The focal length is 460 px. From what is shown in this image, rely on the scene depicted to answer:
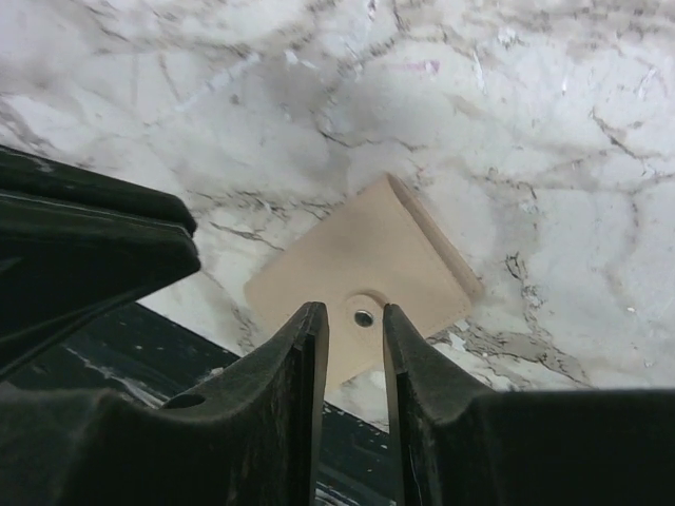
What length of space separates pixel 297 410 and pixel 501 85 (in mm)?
165

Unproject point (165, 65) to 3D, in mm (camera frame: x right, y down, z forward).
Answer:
(-92, -100, 252)

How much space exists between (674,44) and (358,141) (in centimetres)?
13.6

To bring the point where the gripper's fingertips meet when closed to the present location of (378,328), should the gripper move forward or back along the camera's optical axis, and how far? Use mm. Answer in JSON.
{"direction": "forward", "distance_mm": 72}

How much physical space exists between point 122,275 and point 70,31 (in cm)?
22.8

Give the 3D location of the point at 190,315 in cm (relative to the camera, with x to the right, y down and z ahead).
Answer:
(-9.2, 3.9, 29.4)

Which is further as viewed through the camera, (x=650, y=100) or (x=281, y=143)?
(x=281, y=143)

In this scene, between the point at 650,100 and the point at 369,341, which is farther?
the point at 369,341

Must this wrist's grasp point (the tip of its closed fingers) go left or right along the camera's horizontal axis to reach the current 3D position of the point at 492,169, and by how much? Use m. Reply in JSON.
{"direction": "right", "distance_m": 0.065}

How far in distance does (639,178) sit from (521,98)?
0.06m

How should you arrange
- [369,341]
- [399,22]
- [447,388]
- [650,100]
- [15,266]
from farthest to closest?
1. [369,341]
2. [399,22]
3. [650,100]
4. [15,266]
5. [447,388]

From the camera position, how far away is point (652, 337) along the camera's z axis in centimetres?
19.7

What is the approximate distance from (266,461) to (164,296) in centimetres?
25.1

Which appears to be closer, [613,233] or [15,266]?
[15,266]

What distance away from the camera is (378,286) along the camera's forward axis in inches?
8.65

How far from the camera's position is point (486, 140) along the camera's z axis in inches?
7.95

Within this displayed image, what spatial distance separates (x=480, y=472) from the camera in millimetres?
33

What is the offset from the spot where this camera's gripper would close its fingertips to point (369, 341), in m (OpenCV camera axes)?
(0.011, 0.024, 0.078)

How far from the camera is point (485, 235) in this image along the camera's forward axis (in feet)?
0.70

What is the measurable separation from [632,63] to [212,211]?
216 mm

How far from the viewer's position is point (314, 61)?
221 millimetres

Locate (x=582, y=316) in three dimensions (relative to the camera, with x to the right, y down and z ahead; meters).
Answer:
(0.115, 0.030, 0.207)

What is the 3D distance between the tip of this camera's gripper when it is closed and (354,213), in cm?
7.9

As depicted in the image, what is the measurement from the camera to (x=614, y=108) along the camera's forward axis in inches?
7.09

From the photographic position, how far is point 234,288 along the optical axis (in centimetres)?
27.6

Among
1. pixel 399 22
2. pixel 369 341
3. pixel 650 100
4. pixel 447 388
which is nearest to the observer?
pixel 447 388

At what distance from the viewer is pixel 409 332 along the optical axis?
112 millimetres
